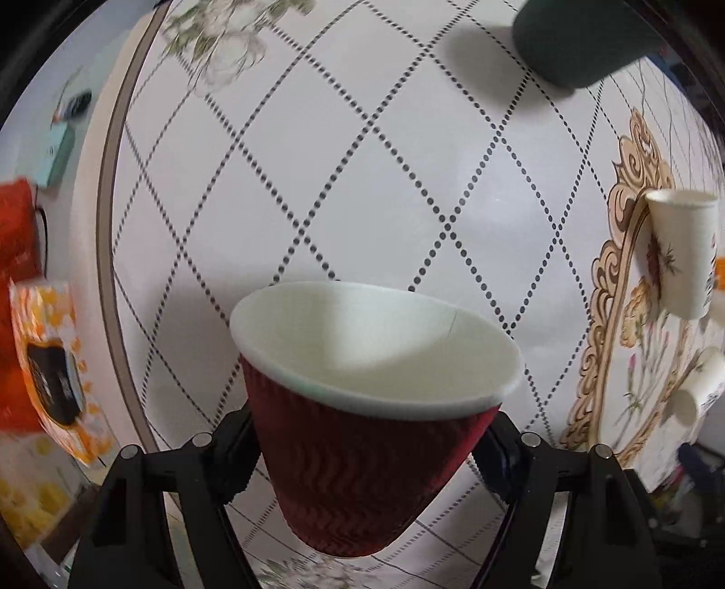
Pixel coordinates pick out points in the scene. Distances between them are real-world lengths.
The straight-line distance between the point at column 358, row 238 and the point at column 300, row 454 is 9 centimeters.
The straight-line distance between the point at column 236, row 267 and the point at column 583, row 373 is 20 centimeters.
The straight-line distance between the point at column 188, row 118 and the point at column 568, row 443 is 31 centimeters.
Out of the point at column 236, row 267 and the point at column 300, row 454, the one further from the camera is the point at column 236, row 267.
